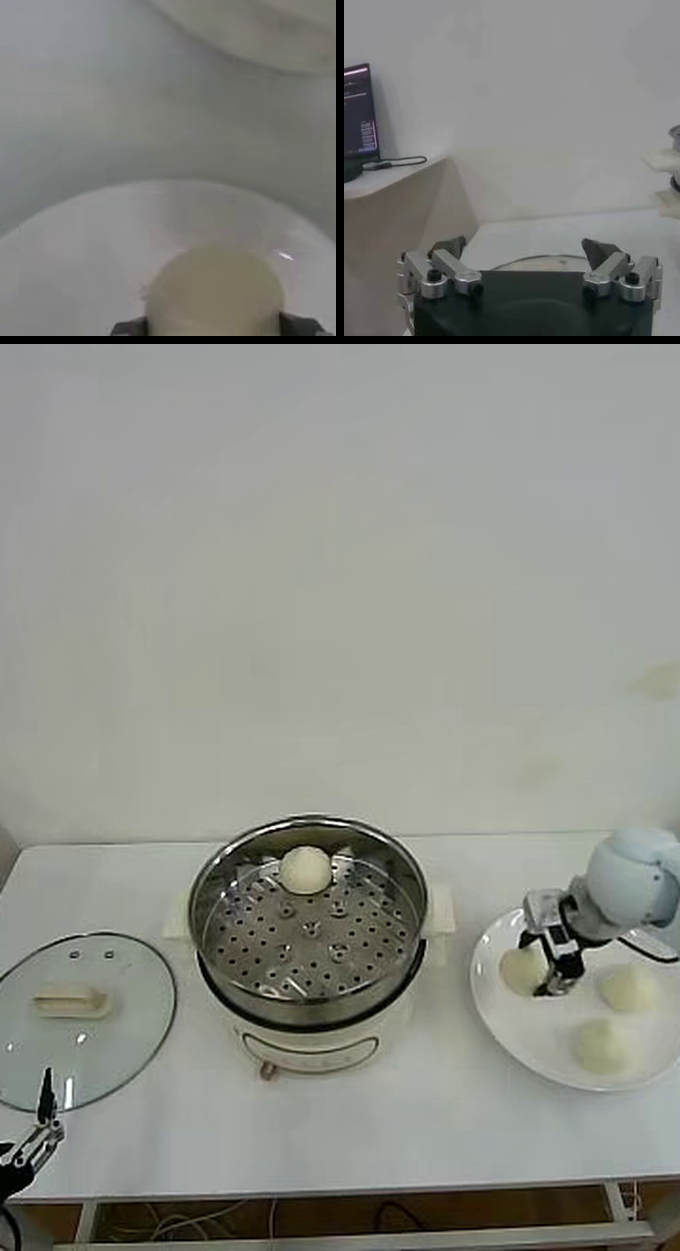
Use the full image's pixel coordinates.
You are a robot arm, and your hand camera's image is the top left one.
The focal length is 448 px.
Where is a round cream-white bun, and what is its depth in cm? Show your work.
Pixel: (213, 300)
Opposite edges: (145, 306), (283, 306)
Span in the image = 283 - 145 = 138 px
Physical span ~ 7.0 cm
Depth = focal length * physical span / span in the image = 448 * 7.0 / 138 = 22.7 cm
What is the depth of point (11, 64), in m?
0.254
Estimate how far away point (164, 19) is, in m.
0.279
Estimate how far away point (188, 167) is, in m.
0.282
